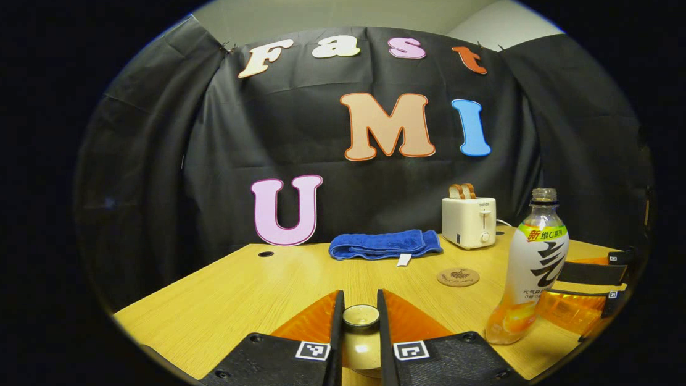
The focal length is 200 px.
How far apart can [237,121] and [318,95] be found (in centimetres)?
37.0

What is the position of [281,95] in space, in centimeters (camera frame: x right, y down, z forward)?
(-27.5, -47.6, 72.7)

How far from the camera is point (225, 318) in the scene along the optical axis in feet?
0.65

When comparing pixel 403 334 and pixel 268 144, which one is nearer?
pixel 403 334

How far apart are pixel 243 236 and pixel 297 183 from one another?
33.6cm

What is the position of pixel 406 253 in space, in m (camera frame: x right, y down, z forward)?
(0.167, 0.181, 0.479)

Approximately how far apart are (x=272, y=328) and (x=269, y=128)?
758mm

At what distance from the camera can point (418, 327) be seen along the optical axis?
0.274ft

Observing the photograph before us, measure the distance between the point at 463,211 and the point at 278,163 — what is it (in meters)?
0.65

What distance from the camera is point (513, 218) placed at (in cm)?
58.0

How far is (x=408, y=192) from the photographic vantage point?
680mm

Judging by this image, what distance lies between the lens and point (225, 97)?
722 millimetres

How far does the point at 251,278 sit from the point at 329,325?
0.37 metres

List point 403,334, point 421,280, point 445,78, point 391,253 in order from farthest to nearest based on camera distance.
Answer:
point 445,78 > point 391,253 > point 421,280 > point 403,334

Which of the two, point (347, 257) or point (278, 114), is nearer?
point (347, 257)

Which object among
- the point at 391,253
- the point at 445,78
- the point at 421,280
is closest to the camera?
the point at 421,280

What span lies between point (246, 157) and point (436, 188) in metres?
0.75

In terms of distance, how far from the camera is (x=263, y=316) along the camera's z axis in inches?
8.83

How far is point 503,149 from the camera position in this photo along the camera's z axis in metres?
0.58

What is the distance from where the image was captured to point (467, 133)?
0.63 metres

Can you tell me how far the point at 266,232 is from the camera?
71.0 centimetres

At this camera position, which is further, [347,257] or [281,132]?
[281,132]

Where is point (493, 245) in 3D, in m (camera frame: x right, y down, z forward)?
(0.431, 0.167, 0.428)
